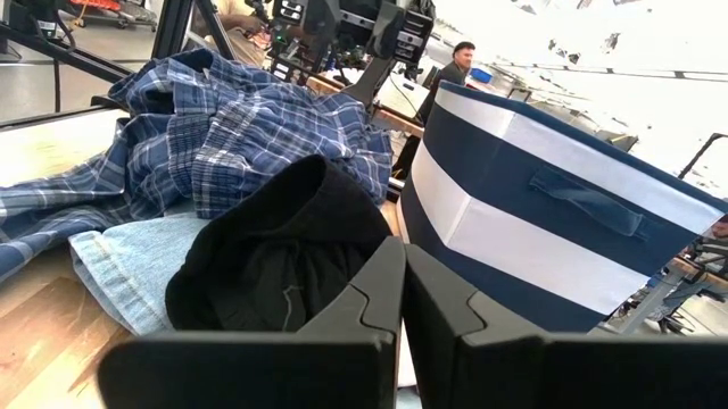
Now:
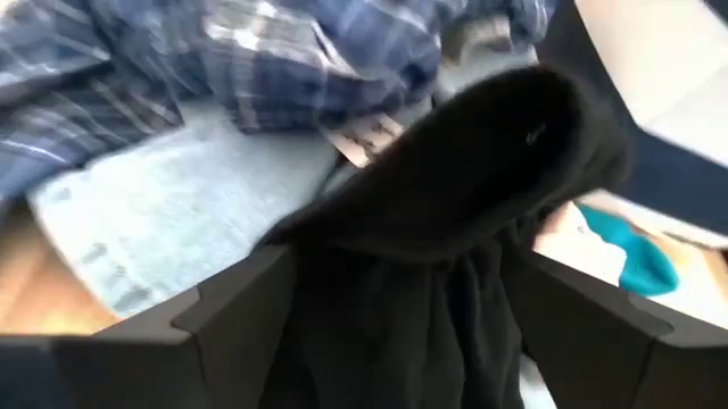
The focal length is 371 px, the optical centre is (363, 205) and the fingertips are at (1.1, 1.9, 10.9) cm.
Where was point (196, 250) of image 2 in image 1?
[160, 262]
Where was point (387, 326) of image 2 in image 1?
[258, 275]
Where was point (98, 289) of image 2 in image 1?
[96, 274]
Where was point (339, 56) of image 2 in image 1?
[251, 168]
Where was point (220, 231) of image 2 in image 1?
[176, 255]
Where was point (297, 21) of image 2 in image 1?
[234, 155]
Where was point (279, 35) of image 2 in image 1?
[226, 158]
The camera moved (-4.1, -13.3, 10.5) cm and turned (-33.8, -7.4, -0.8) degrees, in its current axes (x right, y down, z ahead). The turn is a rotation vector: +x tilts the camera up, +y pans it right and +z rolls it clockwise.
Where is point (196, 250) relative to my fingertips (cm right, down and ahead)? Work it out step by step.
In image 1: (160, 262)
Lens distortion: small
Corrected for the turn = (160, 262) rotated by (33.8, 7.4, 0.8) degrees = (205, 32)
Parallax in y = 32 - 250 = -218 px
Pixels from centre = 32 - 205 = -173 px
Depth = (focal length * move down - pixels from centre * move ahead) / parallax = (371 * (-13.3) - (-173) * 10.5) / (-218) = (-4934.3 - (-1816.5)) / (-218) = -3117.8 / (-218) = 14.3 cm
Right of the camera = (x - centre x) * depth / focal length = (196 - 363) * 14.3 / 371 = -6.4 cm
Down from the camera = (y - centre y) * depth / focal length = (250 - 205) * 14.3 / 371 = 1.7 cm
Offset = (right, down, depth) - fingertips = (-6.4, 1.7, 14.3) - (1.1, 1.9, 10.9) = (-7.5, -0.2, 3.4) cm
Would the fingertips close on that exact spot? no
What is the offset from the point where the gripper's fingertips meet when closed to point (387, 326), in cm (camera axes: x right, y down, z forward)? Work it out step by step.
In image 1: (258, 275)
Lens distortion: small
Corrected for the turn = (258, 275) rotated by (33.8, 7.4, 0.8) degrees = (305, 46)
Parallax in y = 46 - 326 = -280 px
Pixels from centre = 46 - 205 = -159 px
Depth = (focal length * move down - pixels from centre * move ahead) / parallax = (371 * (-13.3) - (-159) * 10.5) / (-280) = (-4934.3 - (-1669.5)) / (-280) = -3264.8 / (-280) = 11.7 cm
Right of the camera = (x - centre x) * depth / focal length = (387 - 363) * 11.7 / 371 = 0.8 cm
Down from the camera = (y - centre y) * depth / focal length = (326 - 205) * 11.7 / 371 = 3.8 cm
Offset = (right, down, depth) - fingertips = (0.8, 3.8, 11.7) - (1.1, 1.9, 10.9) = (-0.3, 1.9, 0.8) cm
Would the fingertips close on that exact spot? no
